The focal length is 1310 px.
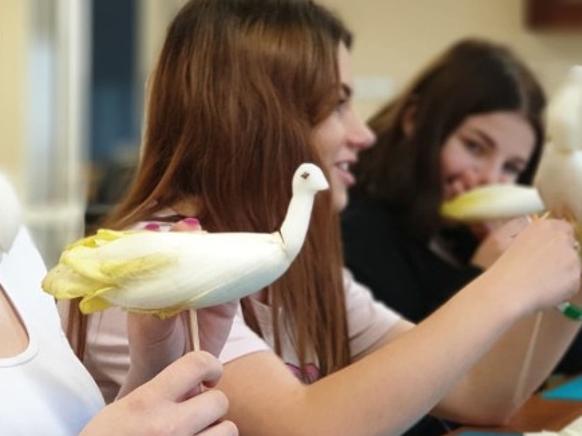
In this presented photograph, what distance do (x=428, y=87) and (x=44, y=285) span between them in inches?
59.0

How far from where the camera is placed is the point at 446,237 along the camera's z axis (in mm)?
2395

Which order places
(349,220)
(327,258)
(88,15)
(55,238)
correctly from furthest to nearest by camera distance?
(88,15), (55,238), (349,220), (327,258)

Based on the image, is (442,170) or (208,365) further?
(442,170)

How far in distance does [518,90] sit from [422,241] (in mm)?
325

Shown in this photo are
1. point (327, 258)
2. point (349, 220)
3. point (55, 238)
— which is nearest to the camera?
point (327, 258)

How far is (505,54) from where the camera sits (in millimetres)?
2416

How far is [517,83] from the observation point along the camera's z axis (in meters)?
2.36

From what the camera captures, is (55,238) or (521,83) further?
(55,238)

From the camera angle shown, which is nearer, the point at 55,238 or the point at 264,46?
the point at 264,46

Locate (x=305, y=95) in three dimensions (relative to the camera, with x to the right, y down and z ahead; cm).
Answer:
(2, -14, 155)

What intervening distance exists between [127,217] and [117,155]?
632 centimetres

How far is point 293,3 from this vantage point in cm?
159

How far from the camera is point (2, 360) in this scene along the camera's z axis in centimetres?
108

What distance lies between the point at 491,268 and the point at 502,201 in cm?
67

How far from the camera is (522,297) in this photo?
135 cm

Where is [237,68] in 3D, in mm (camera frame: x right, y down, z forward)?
(-61, -171, 1498)

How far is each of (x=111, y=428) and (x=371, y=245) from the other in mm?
1323

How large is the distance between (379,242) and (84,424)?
114 centimetres

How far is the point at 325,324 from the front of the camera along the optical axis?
5.20 feet

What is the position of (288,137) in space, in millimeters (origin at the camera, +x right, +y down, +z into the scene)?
(-3, -92, 1485)

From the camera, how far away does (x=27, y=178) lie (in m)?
6.75

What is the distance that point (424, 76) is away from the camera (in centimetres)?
242
